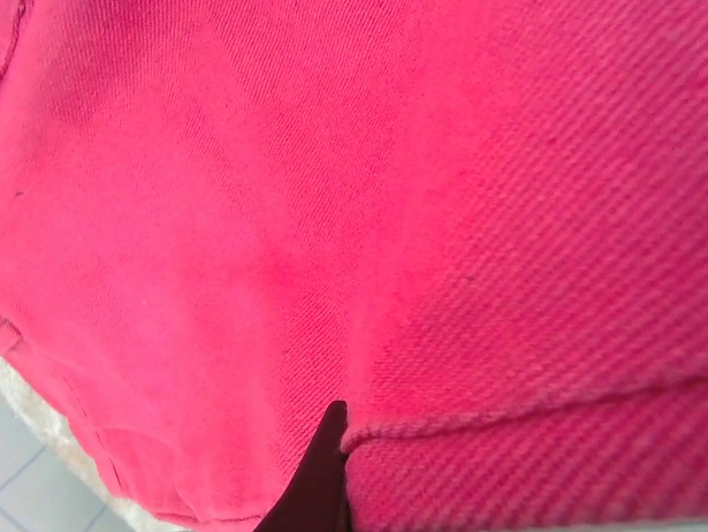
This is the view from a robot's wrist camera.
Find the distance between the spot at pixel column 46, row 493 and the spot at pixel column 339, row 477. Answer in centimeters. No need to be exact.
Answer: 45 centimeters
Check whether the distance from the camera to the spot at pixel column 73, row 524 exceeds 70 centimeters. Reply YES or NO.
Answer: NO
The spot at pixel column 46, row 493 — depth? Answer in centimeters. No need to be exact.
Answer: 38 centimeters
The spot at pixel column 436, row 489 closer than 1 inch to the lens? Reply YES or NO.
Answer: NO
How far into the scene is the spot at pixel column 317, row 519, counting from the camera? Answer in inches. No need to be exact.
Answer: 2 inches
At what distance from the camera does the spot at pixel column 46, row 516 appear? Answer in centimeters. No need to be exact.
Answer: 38 centimeters
